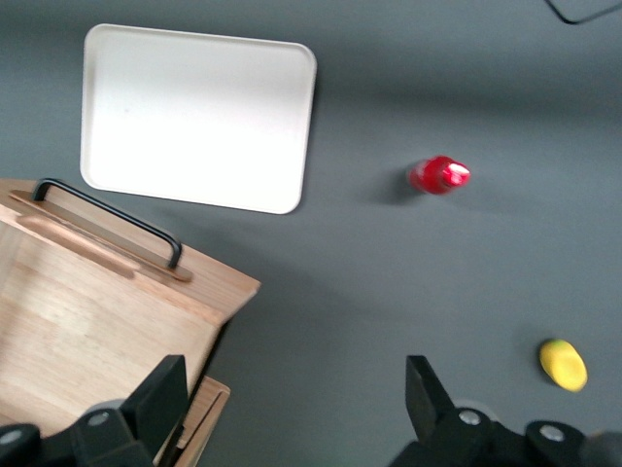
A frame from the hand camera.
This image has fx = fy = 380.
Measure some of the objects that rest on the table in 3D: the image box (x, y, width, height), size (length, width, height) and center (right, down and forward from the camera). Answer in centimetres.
red soda can: [407, 155, 63, 40]; [4.5, 4.3, 19.1]; [16.4, -7.9, 51.3] cm

